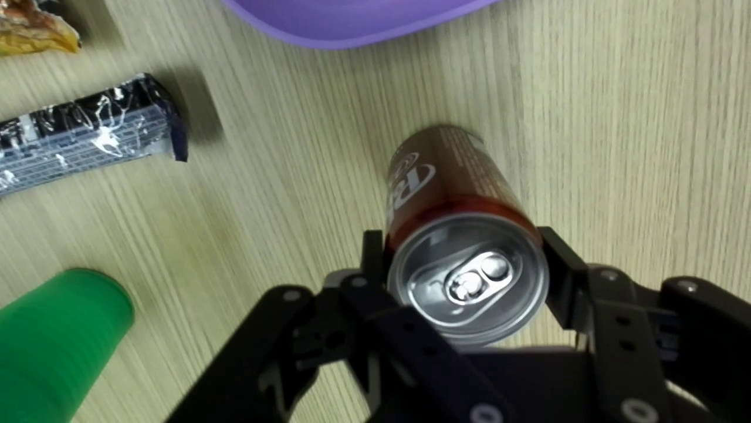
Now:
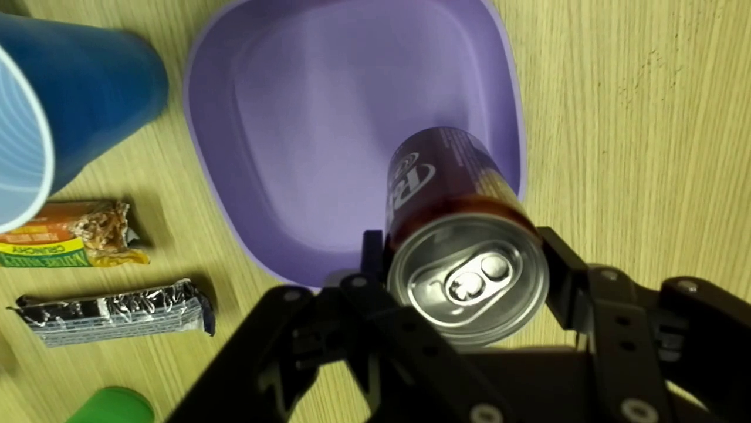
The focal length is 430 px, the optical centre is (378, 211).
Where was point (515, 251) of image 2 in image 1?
moved
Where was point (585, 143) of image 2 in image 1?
out of view
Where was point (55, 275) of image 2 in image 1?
out of view
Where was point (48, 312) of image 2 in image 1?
out of view
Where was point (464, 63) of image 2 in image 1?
out of view
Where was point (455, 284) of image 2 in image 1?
moved
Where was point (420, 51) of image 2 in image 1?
out of view
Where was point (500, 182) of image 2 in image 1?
moved
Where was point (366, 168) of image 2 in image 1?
out of view
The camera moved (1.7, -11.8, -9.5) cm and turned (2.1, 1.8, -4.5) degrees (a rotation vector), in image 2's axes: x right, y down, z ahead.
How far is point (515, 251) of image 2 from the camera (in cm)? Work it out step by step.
In image 1: it moved, so can't triangulate
Estimated depth ≈ 14.1 cm
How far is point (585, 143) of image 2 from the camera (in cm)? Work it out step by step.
In image 1: out of view, so can't triangulate
Estimated depth ≈ 26.7 cm
